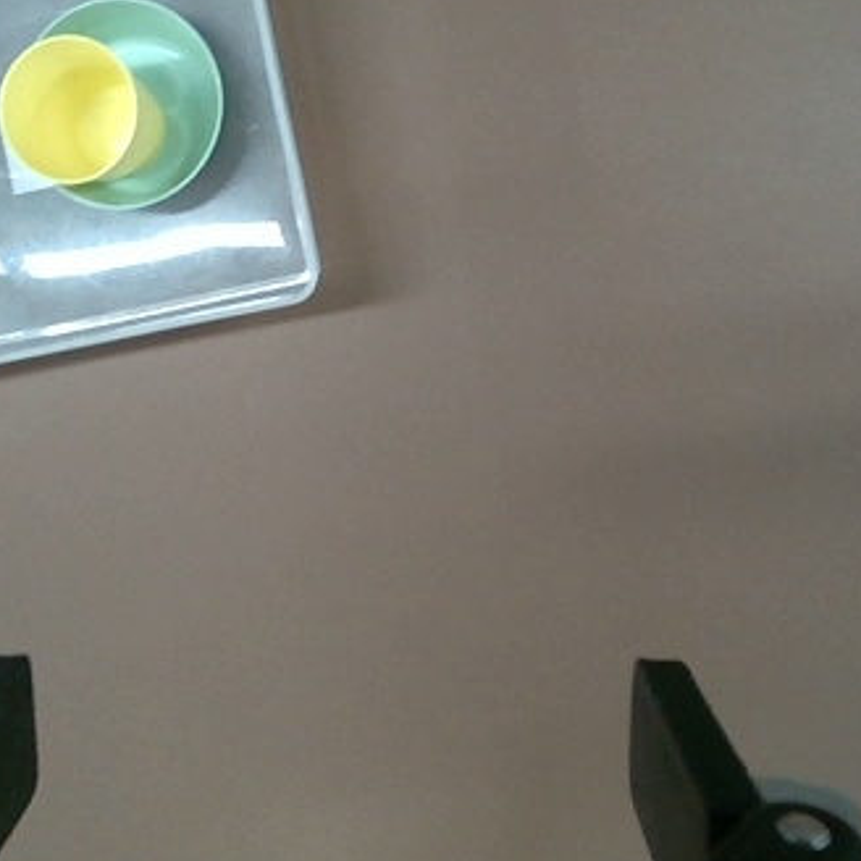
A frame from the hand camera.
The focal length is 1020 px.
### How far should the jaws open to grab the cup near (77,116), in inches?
Approximately 3.4 in

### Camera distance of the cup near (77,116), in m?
Approximately 0.574 m

